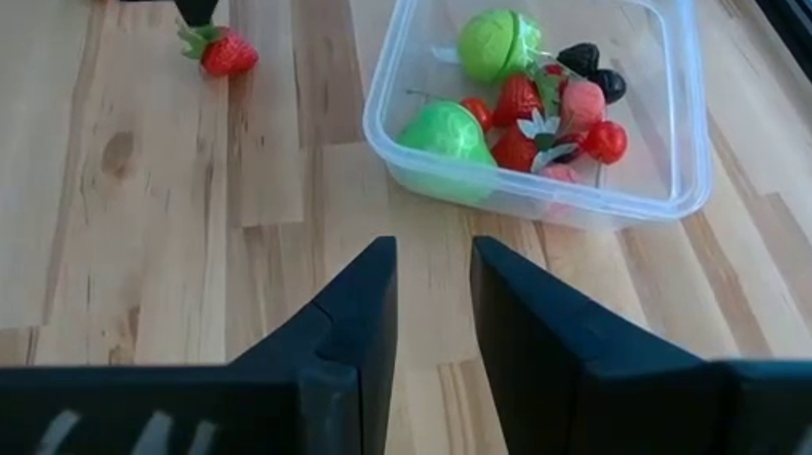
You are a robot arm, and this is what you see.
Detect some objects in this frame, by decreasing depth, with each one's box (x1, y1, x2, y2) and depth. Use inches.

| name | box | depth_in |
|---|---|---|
| red strawberry | [179, 24, 259, 78] | 13.0 |
| black toy berry | [556, 43, 599, 78] | 13.0 |
| black toy berry | [588, 69, 627, 104] | 12.9 |
| green toy vegetable | [457, 10, 542, 83] | 12.4 |
| red strawberry | [492, 73, 543, 128] | 12.1 |
| red strawberry | [491, 121, 539, 172] | 11.9 |
| green toy vegetable | [393, 101, 496, 204] | 11.0 |

